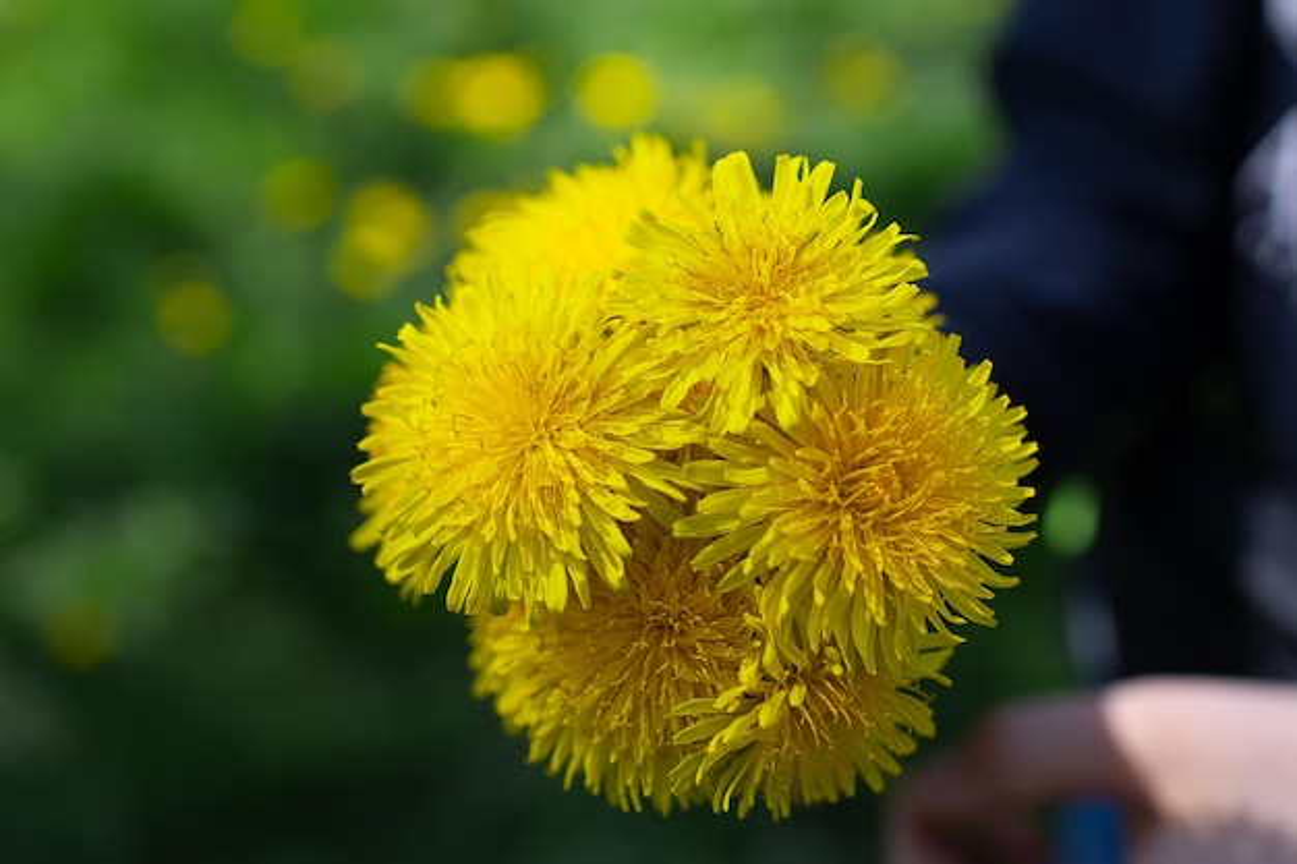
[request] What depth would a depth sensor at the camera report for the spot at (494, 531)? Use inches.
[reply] 10.5
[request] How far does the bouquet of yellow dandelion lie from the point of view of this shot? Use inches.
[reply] 10.3
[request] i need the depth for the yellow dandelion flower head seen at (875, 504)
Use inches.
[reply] 10.3
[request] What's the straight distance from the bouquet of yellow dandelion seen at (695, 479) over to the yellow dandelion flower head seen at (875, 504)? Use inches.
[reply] 0.9
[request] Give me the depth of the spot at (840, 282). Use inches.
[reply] 10.4
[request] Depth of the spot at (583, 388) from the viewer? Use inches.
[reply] 10.6
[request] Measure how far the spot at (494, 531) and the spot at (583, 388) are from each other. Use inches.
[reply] 0.9
